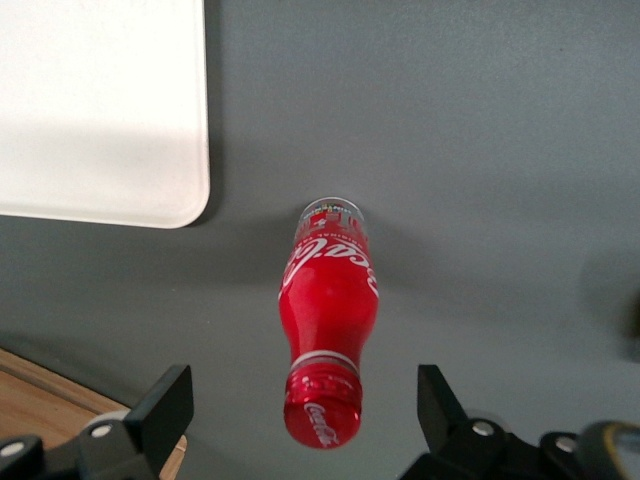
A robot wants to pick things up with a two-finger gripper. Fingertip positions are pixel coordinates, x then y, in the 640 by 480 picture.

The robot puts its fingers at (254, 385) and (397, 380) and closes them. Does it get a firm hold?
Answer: Yes

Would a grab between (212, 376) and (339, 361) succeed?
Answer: No

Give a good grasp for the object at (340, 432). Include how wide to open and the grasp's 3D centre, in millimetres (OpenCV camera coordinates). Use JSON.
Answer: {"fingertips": [[249, 368], [394, 328]], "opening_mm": 60, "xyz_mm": [-2, 43, 151]}

